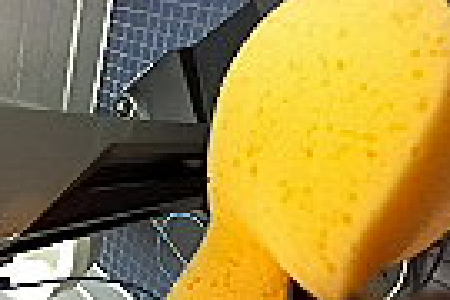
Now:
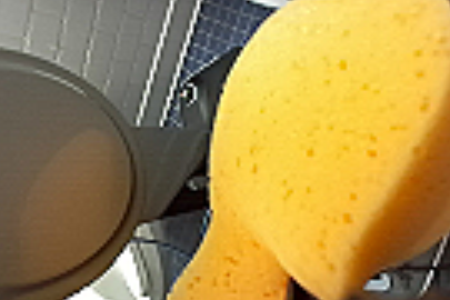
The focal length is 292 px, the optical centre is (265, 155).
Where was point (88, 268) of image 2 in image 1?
out of view
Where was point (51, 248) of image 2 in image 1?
out of view
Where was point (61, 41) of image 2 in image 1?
out of view
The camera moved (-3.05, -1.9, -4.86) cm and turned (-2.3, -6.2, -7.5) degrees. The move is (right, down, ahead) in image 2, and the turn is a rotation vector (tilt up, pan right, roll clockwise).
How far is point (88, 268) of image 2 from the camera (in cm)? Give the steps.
Same point in image 1: out of view, so can't triangulate
Estimated depth ≈ 15.5 cm
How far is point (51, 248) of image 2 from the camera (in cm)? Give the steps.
Same point in image 1: out of view, so can't triangulate
Estimated depth ≈ 14.4 cm
